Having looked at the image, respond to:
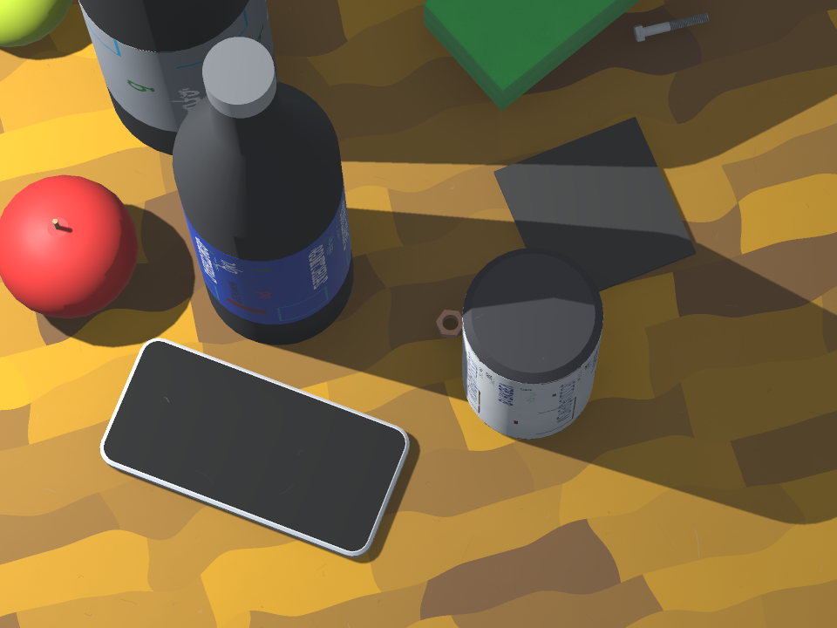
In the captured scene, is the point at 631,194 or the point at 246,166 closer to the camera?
the point at 246,166

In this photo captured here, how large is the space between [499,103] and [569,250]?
0.282 feet

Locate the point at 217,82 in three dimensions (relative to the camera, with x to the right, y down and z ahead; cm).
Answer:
(-8.4, -9.6, 126.8)

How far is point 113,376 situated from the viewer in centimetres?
154.6

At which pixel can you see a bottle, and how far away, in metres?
[264, 199], 1.350 metres

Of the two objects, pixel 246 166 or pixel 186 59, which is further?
pixel 186 59

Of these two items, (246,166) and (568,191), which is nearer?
(246,166)

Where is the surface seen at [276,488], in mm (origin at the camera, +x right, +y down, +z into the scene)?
(-71, 87, 1521)

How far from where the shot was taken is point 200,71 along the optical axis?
146.1cm

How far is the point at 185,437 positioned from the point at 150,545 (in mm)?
57

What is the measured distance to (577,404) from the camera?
1501 mm

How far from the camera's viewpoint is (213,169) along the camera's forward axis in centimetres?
134.3

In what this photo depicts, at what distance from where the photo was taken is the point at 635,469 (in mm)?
1530

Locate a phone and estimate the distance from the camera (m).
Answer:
(255, 447), 1.527 m

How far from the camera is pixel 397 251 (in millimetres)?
1562

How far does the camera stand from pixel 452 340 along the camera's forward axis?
5.082 feet

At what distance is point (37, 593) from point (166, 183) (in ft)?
0.73

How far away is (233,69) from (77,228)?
0.832ft

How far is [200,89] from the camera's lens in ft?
4.86
